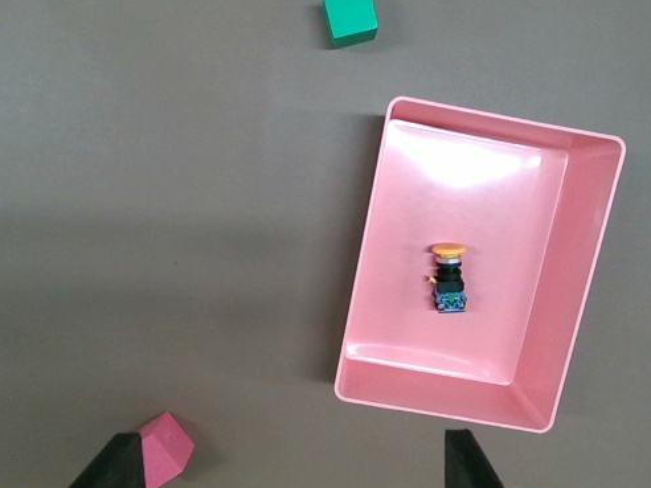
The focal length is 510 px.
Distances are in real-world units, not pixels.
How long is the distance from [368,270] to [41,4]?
491 mm

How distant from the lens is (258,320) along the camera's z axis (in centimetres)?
64.1

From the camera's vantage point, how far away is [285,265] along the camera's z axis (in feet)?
2.07

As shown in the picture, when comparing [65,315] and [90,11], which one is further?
[65,315]

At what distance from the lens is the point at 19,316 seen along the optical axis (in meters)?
0.65

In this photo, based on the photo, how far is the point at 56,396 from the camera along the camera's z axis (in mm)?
663

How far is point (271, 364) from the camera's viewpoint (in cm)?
64.9

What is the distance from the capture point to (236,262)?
63.1 centimetres

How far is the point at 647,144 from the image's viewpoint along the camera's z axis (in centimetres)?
59.6

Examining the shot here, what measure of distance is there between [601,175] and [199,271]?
47.0 centimetres

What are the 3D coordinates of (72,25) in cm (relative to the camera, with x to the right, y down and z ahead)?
(-29.4, -25.3, 59.5)

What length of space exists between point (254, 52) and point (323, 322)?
13.06 inches

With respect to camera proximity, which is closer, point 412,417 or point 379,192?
point 379,192

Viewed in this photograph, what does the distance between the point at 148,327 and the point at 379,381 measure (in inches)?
11.64

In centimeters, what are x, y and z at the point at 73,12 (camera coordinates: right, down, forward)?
(-29.1, -26.7, 59.2)

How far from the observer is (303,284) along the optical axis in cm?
63.3

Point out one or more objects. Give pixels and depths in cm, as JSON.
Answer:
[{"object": "button", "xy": [447, 281], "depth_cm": 59.9}, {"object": "tray", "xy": [360, 265], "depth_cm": 57.5}, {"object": "red cube", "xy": [164, 448], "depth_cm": 60.0}, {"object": "green cube", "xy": [348, 12], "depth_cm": 54.5}]
